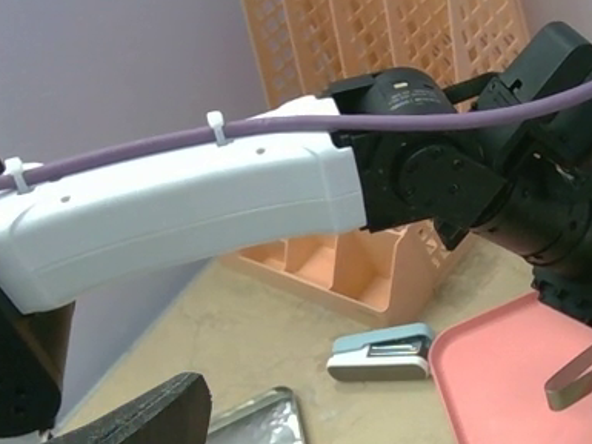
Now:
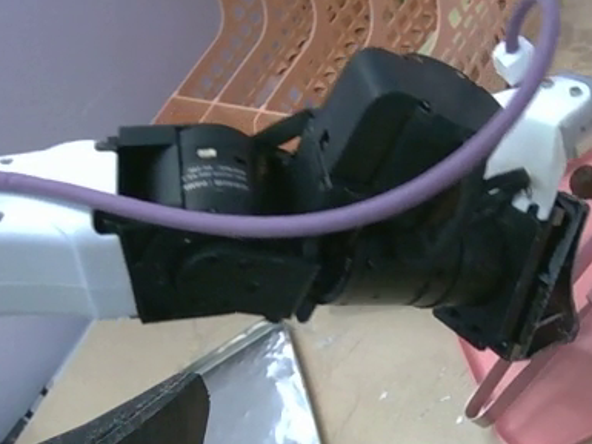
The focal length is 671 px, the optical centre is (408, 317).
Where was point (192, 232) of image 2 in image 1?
moved
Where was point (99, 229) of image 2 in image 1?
moved
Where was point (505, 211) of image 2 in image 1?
moved
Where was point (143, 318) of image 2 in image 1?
moved
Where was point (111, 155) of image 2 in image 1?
moved
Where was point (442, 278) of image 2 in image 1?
moved
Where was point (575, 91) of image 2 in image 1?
moved
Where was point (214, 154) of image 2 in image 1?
moved
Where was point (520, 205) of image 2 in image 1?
moved
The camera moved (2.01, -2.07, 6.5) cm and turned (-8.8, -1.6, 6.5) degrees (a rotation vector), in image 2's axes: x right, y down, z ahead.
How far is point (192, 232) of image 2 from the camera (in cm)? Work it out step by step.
In image 1: it moved, so can't triangulate
Depth by eye: about 26.0 cm
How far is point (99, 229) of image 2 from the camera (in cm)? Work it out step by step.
In image 1: it moved, so can't triangulate
Depth by eye: about 25.0 cm
